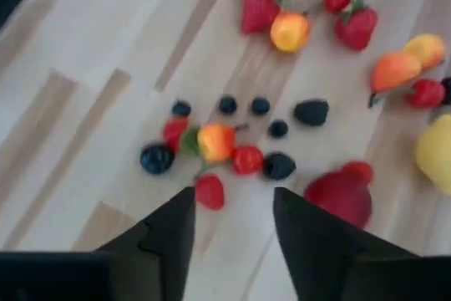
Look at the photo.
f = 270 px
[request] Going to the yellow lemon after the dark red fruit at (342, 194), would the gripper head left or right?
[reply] right
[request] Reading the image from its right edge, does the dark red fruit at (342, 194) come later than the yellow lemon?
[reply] yes
